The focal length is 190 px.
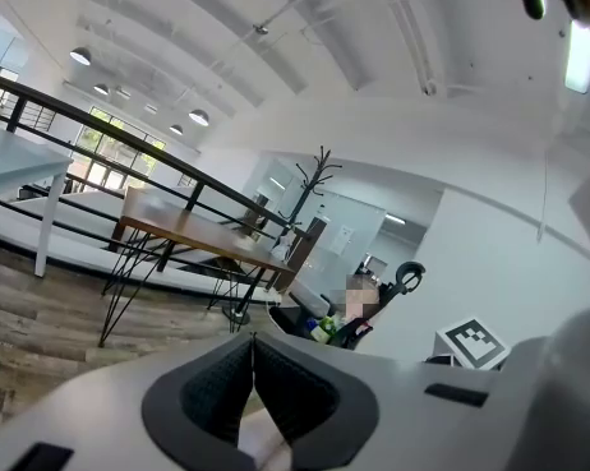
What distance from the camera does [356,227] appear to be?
4.376 m

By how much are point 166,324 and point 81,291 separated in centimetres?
60.3

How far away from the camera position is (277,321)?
1.245m

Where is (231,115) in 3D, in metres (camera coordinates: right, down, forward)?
(-1.855, -3.875, 5.380)

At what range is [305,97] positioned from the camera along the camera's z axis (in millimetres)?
3643

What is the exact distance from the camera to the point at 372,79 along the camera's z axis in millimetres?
2708

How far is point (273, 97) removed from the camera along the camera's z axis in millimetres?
4246

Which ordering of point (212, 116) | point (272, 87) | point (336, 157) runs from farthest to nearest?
point (212, 116) → point (272, 87) → point (336, 157)

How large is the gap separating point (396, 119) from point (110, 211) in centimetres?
336.1

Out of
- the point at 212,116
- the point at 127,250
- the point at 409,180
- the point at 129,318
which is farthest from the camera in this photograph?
the point at 212,116

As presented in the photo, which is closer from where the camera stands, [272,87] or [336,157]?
[336,157]

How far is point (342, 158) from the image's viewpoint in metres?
2.721

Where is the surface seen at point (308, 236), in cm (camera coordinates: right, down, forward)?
(17.4, 1.6, 251.7)

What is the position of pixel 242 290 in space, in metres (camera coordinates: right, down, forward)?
(-0.538, 0.576, 1.904)

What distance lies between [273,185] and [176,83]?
13.603 feet

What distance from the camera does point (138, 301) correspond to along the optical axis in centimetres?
100.2

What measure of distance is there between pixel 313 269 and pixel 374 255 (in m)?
3.133

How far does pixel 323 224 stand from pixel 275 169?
9.017 ft

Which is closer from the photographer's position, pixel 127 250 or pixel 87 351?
pixel 87 351

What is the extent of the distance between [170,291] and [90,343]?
0.812 m

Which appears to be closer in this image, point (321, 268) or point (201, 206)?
point (201, 206)

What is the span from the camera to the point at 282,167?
4872 millimetres

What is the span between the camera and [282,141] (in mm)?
3630
